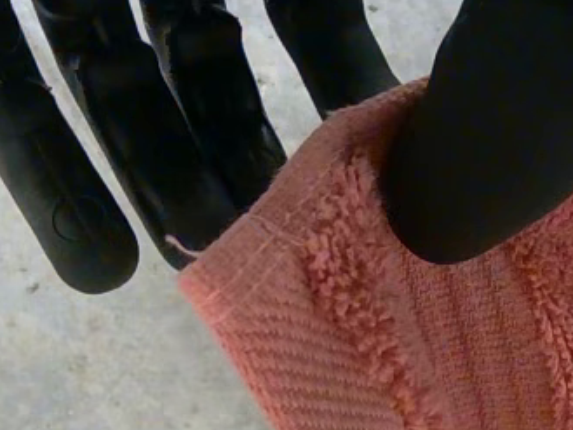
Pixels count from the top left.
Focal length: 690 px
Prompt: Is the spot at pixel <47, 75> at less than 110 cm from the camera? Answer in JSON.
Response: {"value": true}

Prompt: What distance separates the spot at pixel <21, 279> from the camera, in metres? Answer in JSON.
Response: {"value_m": 0.639}

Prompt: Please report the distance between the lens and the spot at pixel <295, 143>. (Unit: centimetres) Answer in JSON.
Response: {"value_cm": 76.2}

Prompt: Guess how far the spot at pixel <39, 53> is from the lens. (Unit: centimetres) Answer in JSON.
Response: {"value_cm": 73.3}

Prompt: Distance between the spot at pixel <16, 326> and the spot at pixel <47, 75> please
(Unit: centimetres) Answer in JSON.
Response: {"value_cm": 26.9}

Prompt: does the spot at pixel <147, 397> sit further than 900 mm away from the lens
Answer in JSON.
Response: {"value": false}

